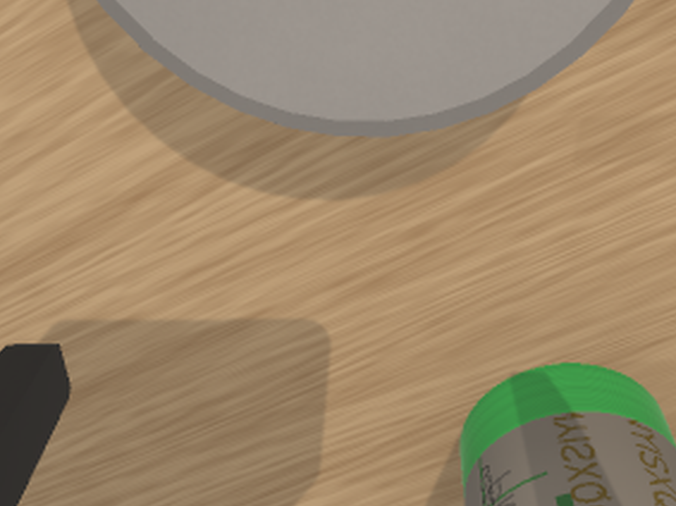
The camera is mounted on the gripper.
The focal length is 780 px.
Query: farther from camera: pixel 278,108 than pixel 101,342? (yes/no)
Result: no
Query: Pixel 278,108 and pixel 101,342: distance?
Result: 4 in
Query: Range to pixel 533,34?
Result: Pixel 533,34 sits about 4 in away.
